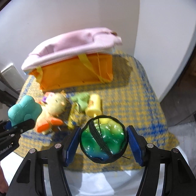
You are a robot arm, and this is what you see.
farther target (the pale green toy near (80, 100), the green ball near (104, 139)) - The pale green toy
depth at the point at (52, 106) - 22.5 cm
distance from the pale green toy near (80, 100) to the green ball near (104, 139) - 18.2 cm
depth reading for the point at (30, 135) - 23.7 cm
